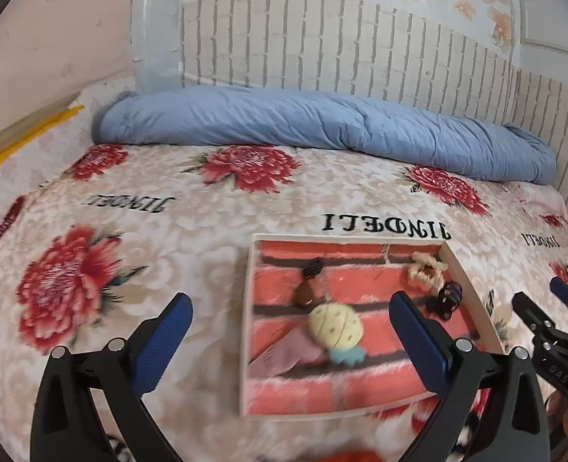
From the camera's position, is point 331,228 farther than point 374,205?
No

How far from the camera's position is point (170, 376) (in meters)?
0.20

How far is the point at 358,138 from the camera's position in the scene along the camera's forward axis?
666 millimetres

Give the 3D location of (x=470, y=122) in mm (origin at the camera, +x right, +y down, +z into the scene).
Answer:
(766, -442, 690)

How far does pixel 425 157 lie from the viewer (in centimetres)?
66.2

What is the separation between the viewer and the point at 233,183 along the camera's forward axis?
515 mm

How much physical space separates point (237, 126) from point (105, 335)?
24.98 inches

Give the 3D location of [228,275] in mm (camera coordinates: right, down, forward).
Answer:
(-77, 61, 321)

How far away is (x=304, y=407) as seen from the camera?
0.19m

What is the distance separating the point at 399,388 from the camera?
203 millimetres

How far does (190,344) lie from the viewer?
0.24 m

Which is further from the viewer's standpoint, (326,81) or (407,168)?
(326,81)

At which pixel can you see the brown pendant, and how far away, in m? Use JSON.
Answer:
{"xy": [305, 294], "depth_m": 0.298}

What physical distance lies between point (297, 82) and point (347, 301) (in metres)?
1.00

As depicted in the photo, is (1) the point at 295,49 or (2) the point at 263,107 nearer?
(2) the point at 263,107

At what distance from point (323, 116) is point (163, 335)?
0.71m

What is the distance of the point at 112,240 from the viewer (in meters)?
0.35

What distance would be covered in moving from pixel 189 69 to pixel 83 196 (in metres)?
0.81
